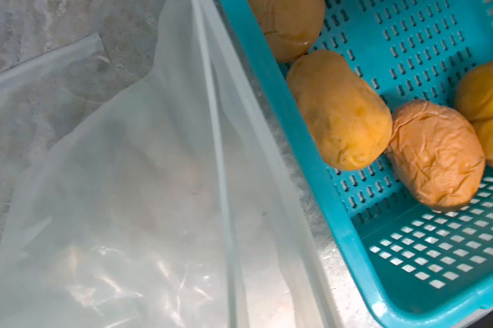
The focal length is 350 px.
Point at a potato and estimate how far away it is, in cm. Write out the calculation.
Position in the image: (346, 114)
Opposite edges: (317, 50), (369, 163)
Size in pixels = sqrt((369 - 317)^2 + (163 - 50)^2) = 124 px
Real size: about 9.0 cm
Depth = focal length * real size / size in pixels = 350 * 9.0 / 124 = 25.4 cm
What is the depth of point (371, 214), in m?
0.313
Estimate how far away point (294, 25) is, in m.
0.263
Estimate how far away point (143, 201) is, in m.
0.298
